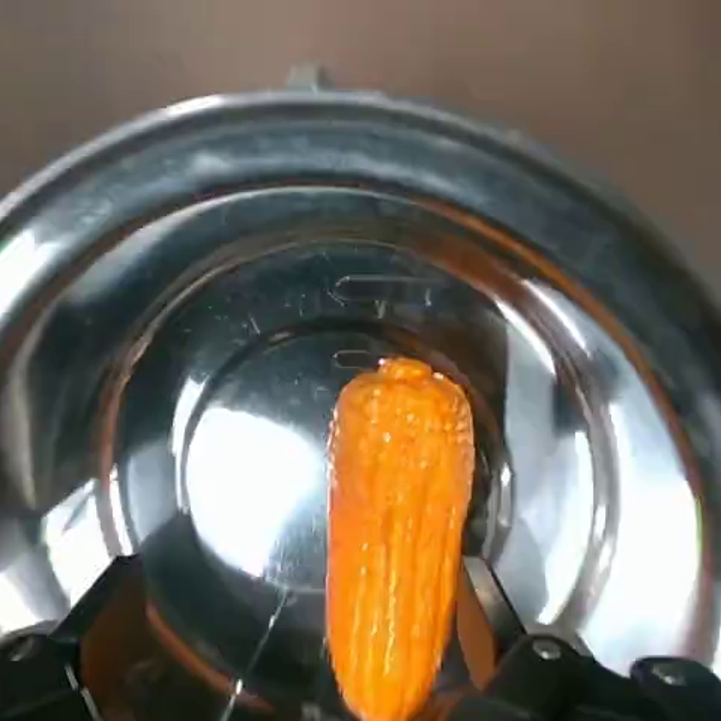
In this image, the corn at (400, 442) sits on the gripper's right.
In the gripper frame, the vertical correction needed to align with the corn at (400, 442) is 34mm up.
